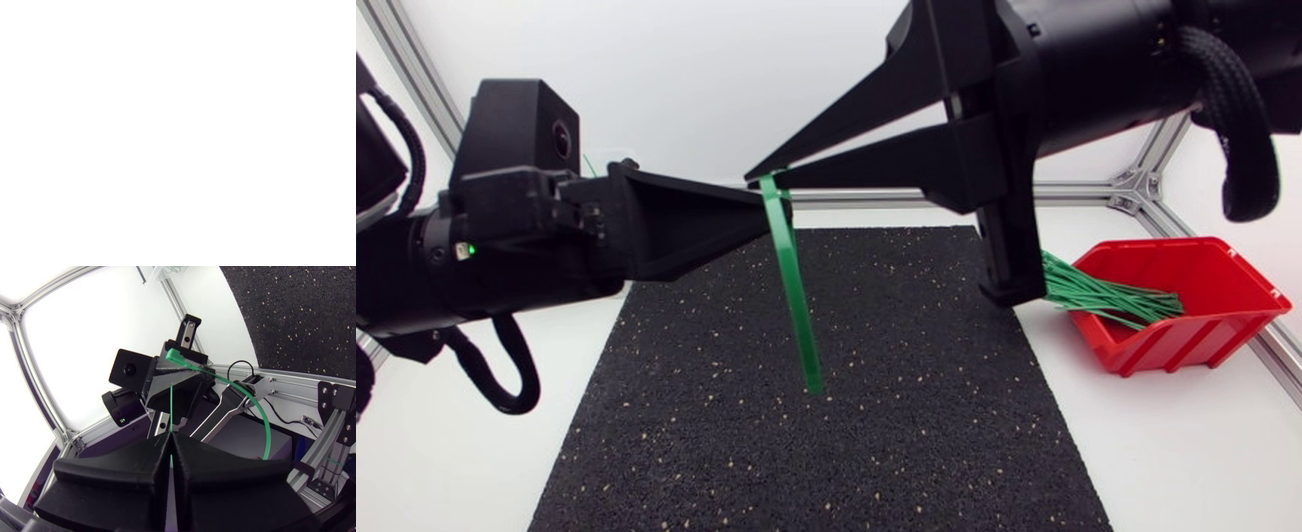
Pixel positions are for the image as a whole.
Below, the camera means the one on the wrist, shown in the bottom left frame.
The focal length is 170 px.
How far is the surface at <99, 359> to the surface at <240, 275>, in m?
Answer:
0.632 m
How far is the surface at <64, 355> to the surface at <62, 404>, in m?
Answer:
0.225 m
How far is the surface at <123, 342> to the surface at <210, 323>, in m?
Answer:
0.383 m
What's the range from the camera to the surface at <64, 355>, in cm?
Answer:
60.7 cm
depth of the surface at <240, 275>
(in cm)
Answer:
33.7 cm
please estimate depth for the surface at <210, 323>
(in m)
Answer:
0.615 m
